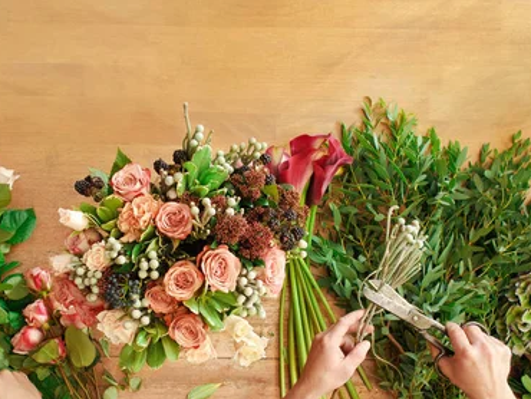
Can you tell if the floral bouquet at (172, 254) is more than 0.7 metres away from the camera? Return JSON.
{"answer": true}
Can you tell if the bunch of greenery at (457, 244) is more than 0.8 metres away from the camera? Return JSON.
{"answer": true}
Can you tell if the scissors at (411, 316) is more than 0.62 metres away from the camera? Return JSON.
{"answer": true}
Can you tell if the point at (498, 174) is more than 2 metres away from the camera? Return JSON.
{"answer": false}
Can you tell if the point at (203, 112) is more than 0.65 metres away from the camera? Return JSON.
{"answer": true}
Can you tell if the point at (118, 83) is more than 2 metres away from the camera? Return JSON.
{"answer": false}
